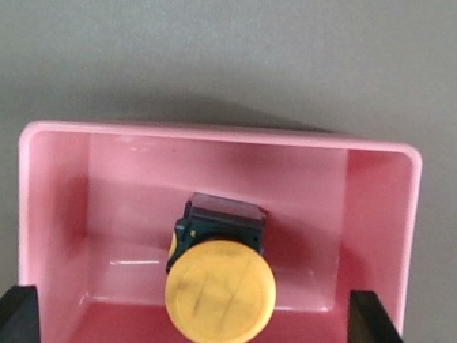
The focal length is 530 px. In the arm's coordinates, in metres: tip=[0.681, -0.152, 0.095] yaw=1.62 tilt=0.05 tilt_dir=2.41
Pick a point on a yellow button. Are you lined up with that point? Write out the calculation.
Yellow button: pixel (221, 294)
Going straight down, the gripper lands at: (199, 281)
Error right in the picture ≈ 0.008 m
Error up in the picture ≈ -0.005 m
Picture right, in the arm's axes = (cos(yaw), sin(yaw)) = (cos(1.62), sin(1.62)) = (-0.049, 0.999)
Picture up, in the arm's axes = (-sin(yaw), cos(yaw)) = (-0.999, -0.049)
Move = error right × picture right + error up × picture up = 0.008 × (-0.049, 0.999) + (-0.005) × (-0.999, -0.049) = (0.005, 0.008) m
New position = tip + move = (0.681, -0.152) + (0.005, 0.008) = (0.686, -0.144) m
Length of the move = √(0.005² + 0.008²) = 0.009 m
Lined up (within 0.02 m)? 0.009 < 0.02, so yes
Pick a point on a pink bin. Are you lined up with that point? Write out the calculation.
Pink bin: pixel (386, 203)
Going straight down, the gripper lands at: (199, 281)
Error right in the picture ≈ 0.076 m
Error up in the picture ≈ 0.017 m
Picture right, in the arm's axes = (cos(yaw), sin(yaw)) = (cos(1.62), sin(1.62)) = (-0.049, 0.999)
Picture up, in the arm's axes = (-sin(yaw), cos(yaw)) = (-0.999, -0.049)
Move = error right × picture right + error up × picture up = 0.076 × (-0.049, 0.999) + 0.017 × (-0.999, -0.049) = (-0.021, 0.075) m
New position = tip + move = (0.681, -0.152) + (-0.021, 0.075) = (0.660, -0.077) m
Length of the move = √((-0.021)² + 0.075²) = 0.078 m
Lined up (within 0.02 m)? 0.078 ≥ 0.02, so no
